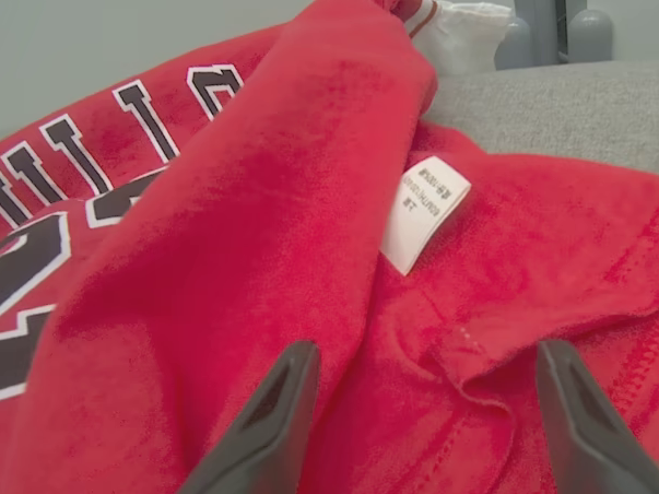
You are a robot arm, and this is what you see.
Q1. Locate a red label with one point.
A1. I can't find the red label in this picture.

